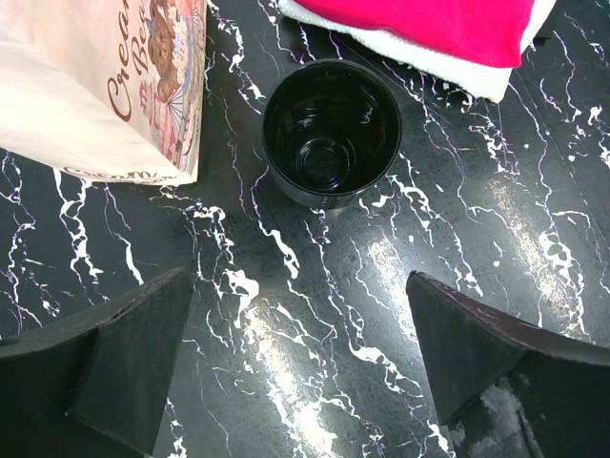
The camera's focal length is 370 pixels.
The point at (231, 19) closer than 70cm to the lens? yep
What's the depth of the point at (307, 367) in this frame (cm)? 36.6
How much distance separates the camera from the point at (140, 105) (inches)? 8.8
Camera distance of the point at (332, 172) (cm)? 34.0
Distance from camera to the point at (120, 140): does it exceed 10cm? yep
